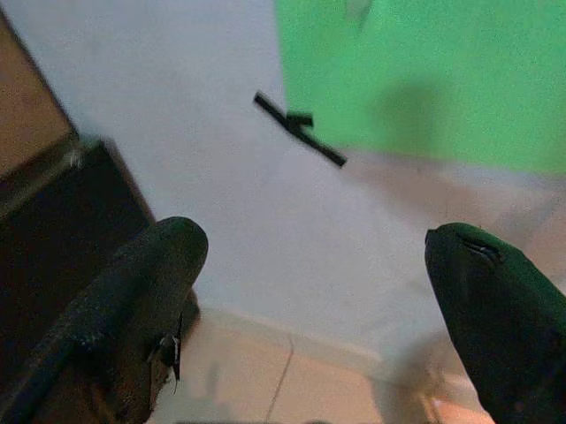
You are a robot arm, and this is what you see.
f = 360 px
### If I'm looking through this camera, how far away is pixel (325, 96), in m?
0.359 m

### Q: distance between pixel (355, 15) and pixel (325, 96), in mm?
81 mm

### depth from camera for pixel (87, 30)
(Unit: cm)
41.8 cm

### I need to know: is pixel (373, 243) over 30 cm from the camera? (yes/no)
yes

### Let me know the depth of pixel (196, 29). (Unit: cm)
36.1 cm

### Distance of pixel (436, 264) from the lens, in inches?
3.7 in

